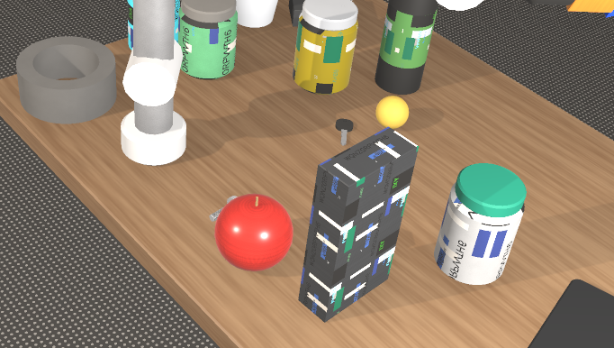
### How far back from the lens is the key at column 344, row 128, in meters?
1.088 metres.

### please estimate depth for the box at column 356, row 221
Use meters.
0.789 metres.

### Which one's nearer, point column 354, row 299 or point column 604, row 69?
Point column 354, row 299.

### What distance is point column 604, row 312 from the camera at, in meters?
0.889 metres.

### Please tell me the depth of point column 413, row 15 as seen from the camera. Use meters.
1.089 metres.

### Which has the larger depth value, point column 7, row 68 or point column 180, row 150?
Point column 7, row 68.

